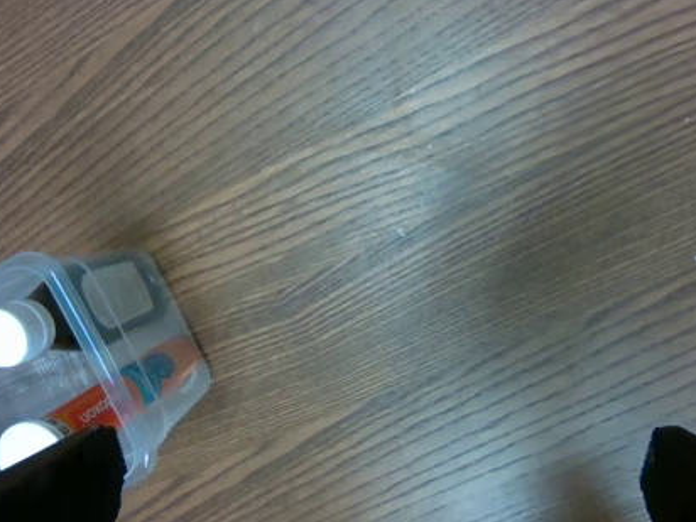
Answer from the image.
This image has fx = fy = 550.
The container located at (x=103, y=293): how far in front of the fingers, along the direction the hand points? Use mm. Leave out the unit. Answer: 211
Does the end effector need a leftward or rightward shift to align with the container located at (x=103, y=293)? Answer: left
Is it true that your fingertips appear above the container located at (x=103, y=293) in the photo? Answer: no
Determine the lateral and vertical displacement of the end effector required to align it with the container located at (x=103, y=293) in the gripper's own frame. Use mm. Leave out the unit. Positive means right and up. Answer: -161, -82
